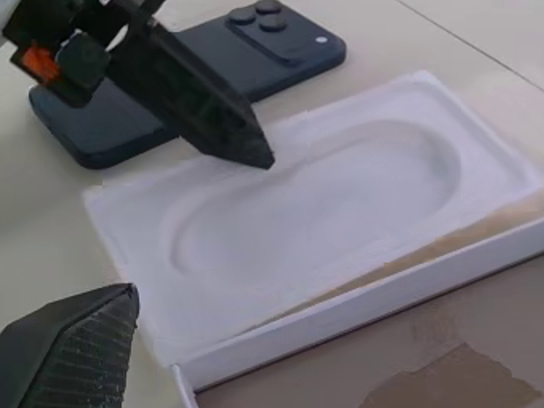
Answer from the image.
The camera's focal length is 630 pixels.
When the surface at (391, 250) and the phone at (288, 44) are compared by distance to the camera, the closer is the surface at (391, 250).
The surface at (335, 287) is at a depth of 23.9 cm.
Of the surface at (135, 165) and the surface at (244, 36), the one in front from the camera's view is the surface at (135, 165).
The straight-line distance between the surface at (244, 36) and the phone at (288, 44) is 2.6 cm.
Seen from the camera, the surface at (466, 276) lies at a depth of 23.0 cm.
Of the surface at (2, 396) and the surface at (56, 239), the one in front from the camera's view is the surface at (2, 396).
